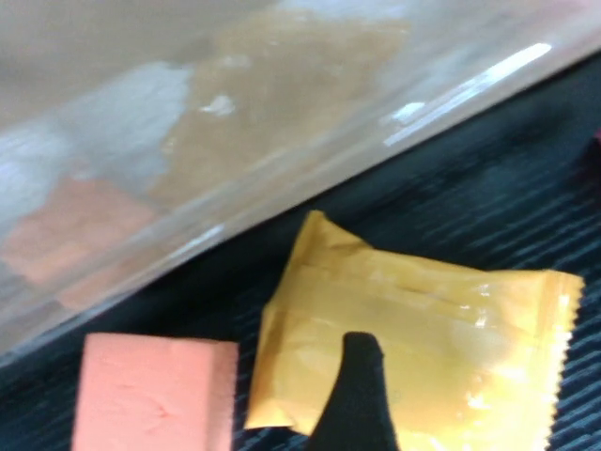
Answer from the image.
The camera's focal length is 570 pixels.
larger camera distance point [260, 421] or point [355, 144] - Point [355, 144]
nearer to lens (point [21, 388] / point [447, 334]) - Point [447, 334]
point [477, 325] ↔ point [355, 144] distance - 7.7 centimeters
